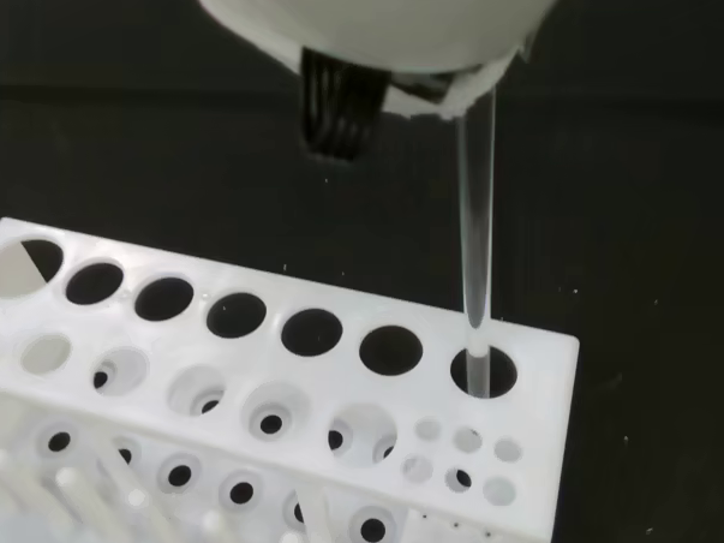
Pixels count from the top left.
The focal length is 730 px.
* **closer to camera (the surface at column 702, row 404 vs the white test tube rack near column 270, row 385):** The white test tube rack near column 270, row 385
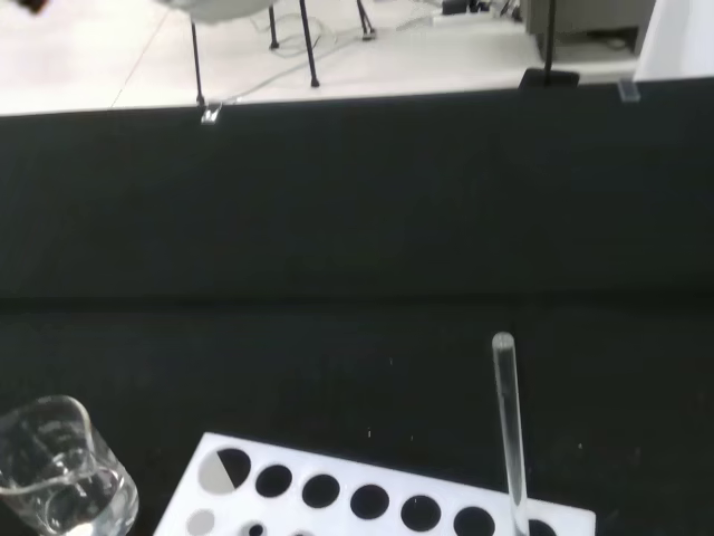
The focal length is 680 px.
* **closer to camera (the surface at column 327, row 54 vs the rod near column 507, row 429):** The rod near column 507, row 429
